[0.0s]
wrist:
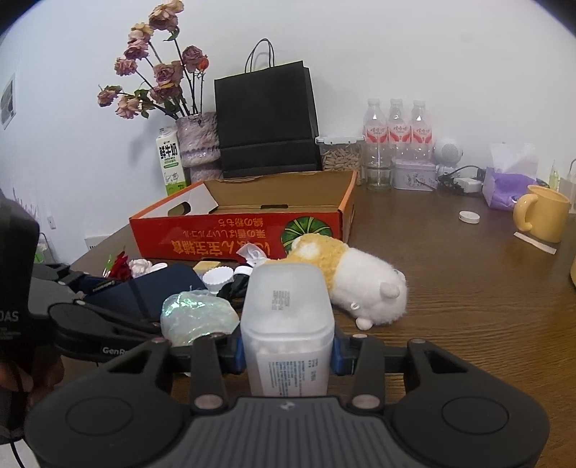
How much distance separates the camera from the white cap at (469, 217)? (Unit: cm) 39.6
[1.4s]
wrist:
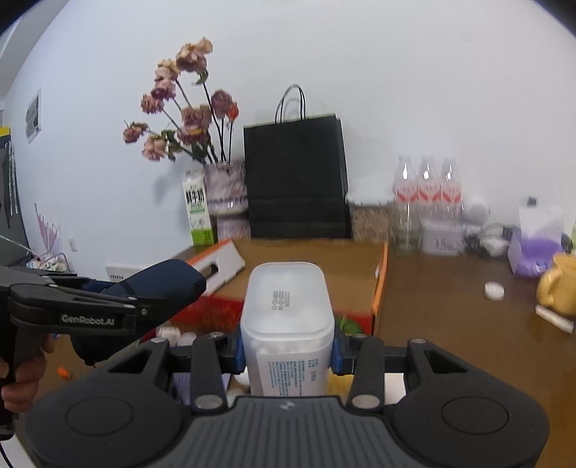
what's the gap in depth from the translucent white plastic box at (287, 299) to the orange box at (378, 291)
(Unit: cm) 19.3
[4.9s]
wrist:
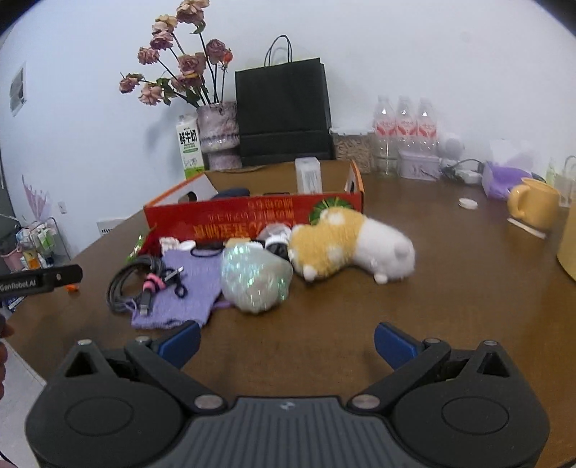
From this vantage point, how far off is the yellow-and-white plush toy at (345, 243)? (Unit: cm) 28.1
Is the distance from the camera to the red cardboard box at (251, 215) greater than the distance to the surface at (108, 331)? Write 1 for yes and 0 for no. 1
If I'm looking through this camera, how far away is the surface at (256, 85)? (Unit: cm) 63.3
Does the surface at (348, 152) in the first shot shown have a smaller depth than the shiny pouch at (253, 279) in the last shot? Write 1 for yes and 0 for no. 0
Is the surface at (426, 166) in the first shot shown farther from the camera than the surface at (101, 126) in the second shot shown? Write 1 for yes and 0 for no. 0
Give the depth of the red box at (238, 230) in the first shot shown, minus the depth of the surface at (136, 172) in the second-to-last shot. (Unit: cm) -61.7
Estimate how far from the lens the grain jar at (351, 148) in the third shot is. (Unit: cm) 66.3
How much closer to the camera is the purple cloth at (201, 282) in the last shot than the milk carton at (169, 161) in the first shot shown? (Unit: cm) 43.6
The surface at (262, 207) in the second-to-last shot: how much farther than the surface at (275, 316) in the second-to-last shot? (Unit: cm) 60.1
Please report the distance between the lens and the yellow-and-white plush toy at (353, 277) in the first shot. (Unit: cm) 22.3
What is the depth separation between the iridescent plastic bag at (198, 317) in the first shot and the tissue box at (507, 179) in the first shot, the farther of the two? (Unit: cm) 23.2
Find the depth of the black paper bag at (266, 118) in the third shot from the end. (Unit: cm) 61.1
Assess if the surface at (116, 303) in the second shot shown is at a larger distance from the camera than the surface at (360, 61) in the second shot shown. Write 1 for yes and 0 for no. 0
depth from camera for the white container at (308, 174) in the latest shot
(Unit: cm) 45.2
